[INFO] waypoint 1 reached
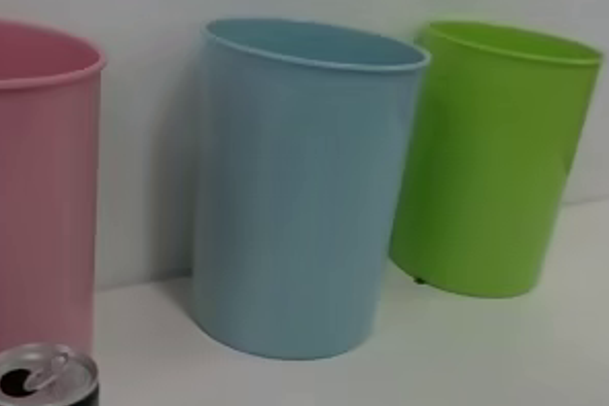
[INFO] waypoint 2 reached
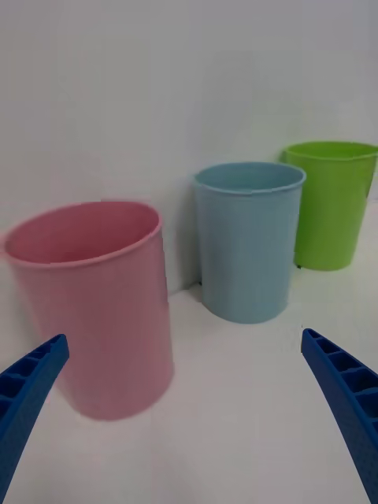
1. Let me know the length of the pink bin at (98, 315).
26.7 centimetres
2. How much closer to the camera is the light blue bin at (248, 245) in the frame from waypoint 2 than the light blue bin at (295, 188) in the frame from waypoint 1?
11.6 centimetres
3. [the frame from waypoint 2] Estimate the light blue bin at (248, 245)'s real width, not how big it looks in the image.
14.5 centimetres
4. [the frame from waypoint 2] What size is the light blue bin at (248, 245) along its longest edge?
26.9 centimetres
